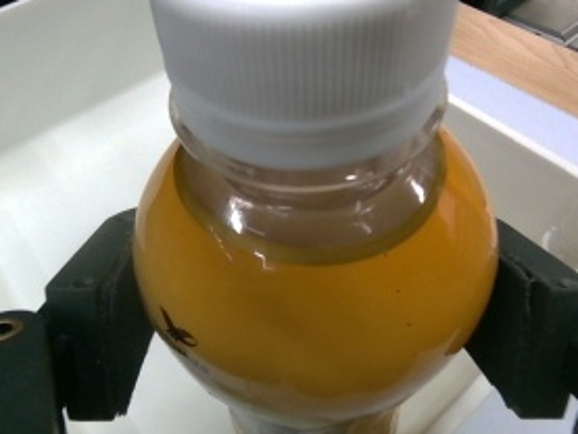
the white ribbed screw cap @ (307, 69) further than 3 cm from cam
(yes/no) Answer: Yes
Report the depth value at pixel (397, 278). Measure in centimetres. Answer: 6 cm
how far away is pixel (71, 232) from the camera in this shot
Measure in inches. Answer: 10 in
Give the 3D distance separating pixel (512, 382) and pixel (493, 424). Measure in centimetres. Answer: 13 cm
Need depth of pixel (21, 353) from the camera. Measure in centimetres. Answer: 6 cm
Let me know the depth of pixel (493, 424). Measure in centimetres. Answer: 18 cm
